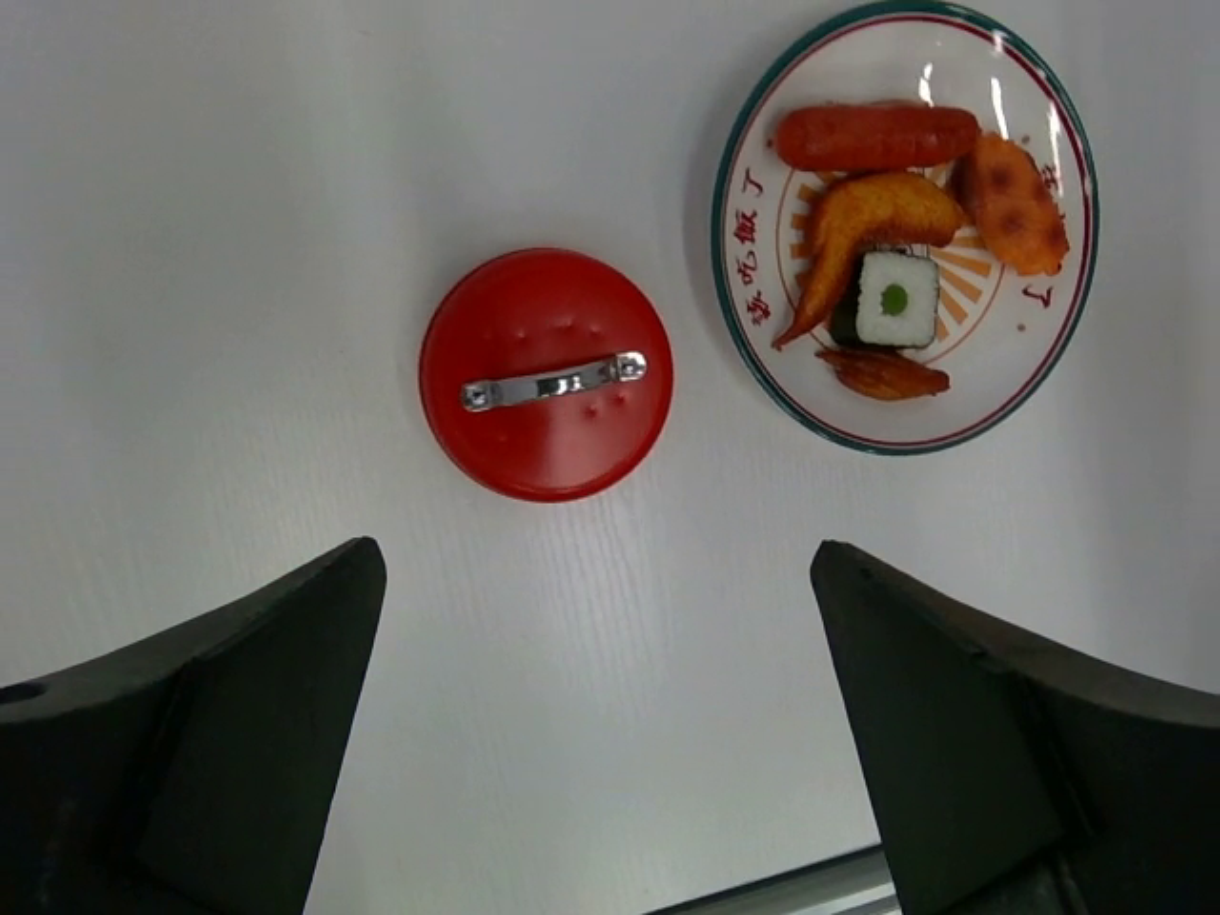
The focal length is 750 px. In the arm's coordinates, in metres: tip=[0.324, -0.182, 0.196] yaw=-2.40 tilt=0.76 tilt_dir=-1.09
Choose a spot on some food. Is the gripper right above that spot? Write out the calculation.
Food: pixel (896, 134)
Where the gripper would land: (511, 457)
Offset right in the picture ≈ 0.163 m
Offset up in the picture ≈ 0.138 m
Picture right, in the arm's axes = (cos(yaw), sin(yaw)) = (cos(-2.40), sin(-2.40)) = (-0.737, -0.675)
Picture up, in the arm's axes = (-sin(yaw), cos(yaw)) = (0.675, -0.737)
Move = offset right * picture right + offset up * picture up = 0.163 * (-0.737, -0.675) + 0.138 * (0.675, -0.737) = (-0.027, -0.212) m
Goal = tip + move = (0.324, -0.182) + (-0.027, -0.212) = (0.297, -0.394) m
Length of the move = sqrt((-0.027)^2 + (-0.212)^2) = 0.214 m
Lined up (within 0.02 m)? 0.214 >= 0.02, so no
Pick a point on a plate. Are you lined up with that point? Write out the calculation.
Plate: pixel (1005, 325)
Where the gripper would land: (511, 457)
Offset right in the picture ≈ 0.246 m
Offset up in the picture ≈ 0.061 m
Picture right, in the arm's axes = (cos(yaw), sin(yaw)) = (cos(-2.40), sin(-2.40)) = (-0.737, -0.675)
Picture up, in the arm's axes = (-sin(yaw), cos(yaw)) = (0.675, -0.737)
Move = offset right * picture right + offset up * picture up = 0.246 * (-0.737, -0.675) + 0.061 * (0.675, -0.737) = (-0.140, -0.211) m
Goal = tip + move = (0.324, -0.182) + (-0.140, -0.211) = (0.184, -0.393) m
Length of the move = sqrt((-0.140)^2 + (-0.211)^2) = 0.253 m
Lined up (within 0.02 m)? 0.253 >= 0.02, so no
